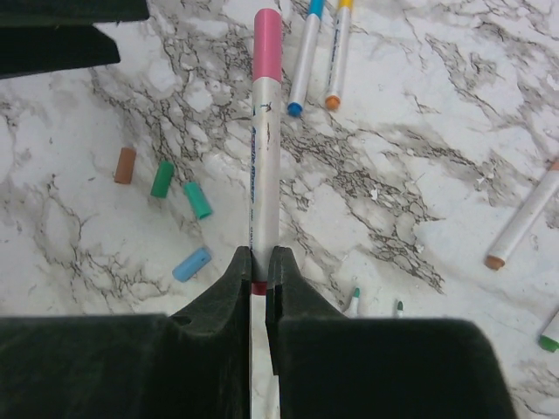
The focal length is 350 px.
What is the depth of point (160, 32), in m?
0.318
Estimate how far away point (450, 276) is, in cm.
26.5
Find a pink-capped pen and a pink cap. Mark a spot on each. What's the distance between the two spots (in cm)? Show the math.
Pink-capped pen: pixel (264, 157), depth ≈ 14.4 cm
Pink cap: pixel (268, 44), depth ≈ 14.6 cm
Gap across the image ≈ 4.9 cm
Depth gap = 14.6 − 14.4 = 0.2 cm
Total distance = √(gap across the image² + depth gap²) = √(4.9² + 0.2²) = 4.9 cm
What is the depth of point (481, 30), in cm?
29.8
